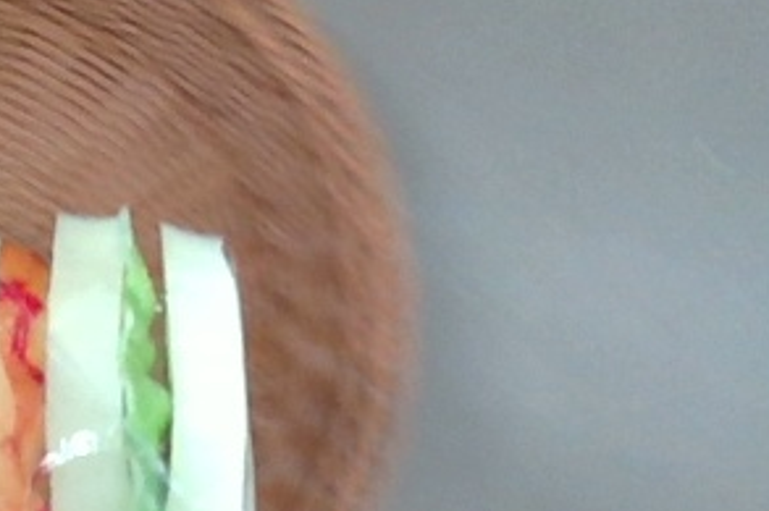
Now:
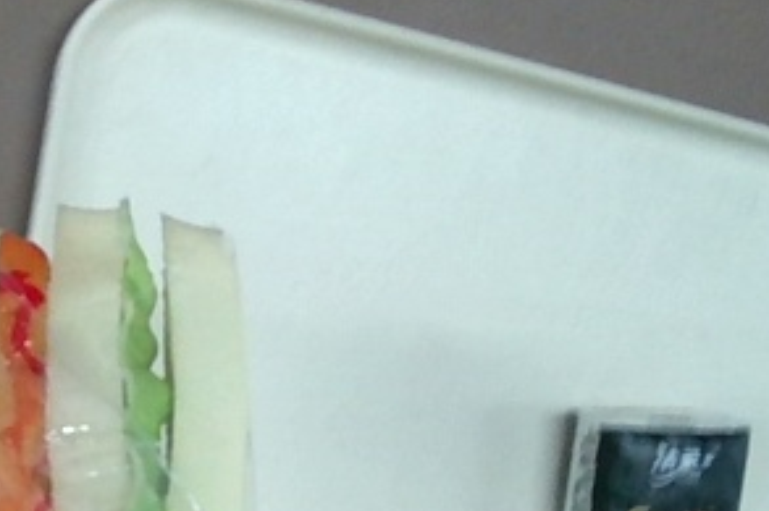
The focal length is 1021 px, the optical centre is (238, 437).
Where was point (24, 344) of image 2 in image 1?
moved
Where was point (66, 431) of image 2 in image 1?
moved
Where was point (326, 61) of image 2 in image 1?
out of view
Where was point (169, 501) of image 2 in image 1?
moved
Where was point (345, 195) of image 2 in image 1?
out of view
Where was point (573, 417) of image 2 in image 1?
out of view
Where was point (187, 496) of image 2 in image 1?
moved
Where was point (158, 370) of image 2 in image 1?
moved
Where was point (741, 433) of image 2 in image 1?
out of view
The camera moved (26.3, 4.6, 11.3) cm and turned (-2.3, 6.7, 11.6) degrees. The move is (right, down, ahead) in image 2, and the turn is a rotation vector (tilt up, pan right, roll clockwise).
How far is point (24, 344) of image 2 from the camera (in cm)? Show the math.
Match in image 1: it moved, so can't triangulate
Estimated depth ≈ 15.3 cm
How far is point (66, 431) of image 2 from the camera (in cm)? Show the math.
Match in image 1: it moved, so can't triangulate
Estimated depth ≈ 14.4 cm
